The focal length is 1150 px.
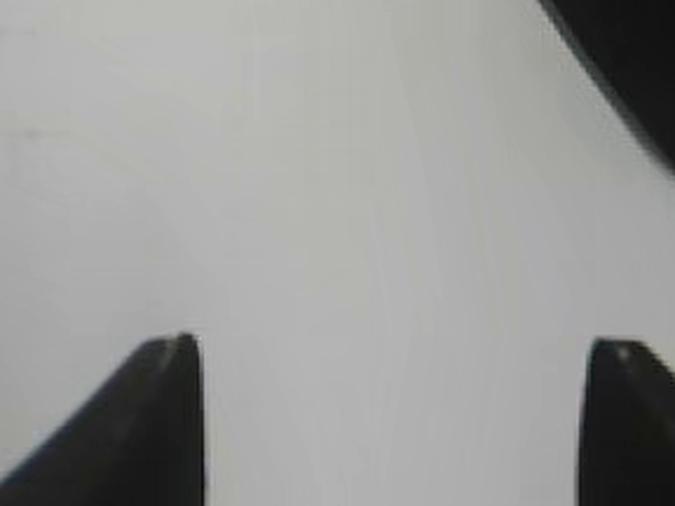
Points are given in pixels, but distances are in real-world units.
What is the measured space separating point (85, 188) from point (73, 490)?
1.007ft

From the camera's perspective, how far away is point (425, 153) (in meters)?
0.414

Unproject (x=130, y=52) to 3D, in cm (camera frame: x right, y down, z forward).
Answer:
(-7.6, -7.3, 41.8)

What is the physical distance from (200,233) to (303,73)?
0.260ft

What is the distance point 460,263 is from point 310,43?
0.348 ft

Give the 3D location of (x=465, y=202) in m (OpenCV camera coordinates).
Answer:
(0.045, -0.018, 0.406)

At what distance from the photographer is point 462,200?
0.407 m

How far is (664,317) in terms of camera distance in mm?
392

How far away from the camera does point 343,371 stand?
0.369 m

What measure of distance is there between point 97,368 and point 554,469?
14.3 cm

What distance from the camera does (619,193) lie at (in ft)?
1.364

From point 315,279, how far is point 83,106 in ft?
0.340

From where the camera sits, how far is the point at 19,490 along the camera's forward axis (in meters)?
0.090

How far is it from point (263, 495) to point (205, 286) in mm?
69

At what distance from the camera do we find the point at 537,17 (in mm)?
457

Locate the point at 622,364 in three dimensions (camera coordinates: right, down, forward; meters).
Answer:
(0.028, 0.011, 0.113)

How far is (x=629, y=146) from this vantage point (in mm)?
428

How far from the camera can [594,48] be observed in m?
0.434
